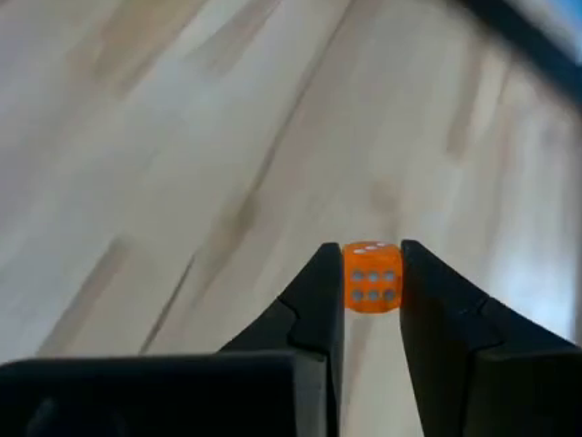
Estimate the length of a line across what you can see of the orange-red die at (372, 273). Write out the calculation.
Physical size ~ 1.7 cm
Opposite edges: (372, 241), (372, 313)
Size in pixels = 313 - 241 = 72 px
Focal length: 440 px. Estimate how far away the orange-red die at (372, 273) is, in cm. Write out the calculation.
Distance = focal length * physical size / size in pixels = 440 * 1.7 / 72 = 10.4 cm
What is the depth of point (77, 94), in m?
0.266
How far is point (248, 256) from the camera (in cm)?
28.3
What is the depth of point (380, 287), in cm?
10.2
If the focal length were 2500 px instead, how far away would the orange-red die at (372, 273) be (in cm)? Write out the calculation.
Distance = focal length * physical size / size in pixels = 2500 * 1.7 / 72 = 59.0 cm
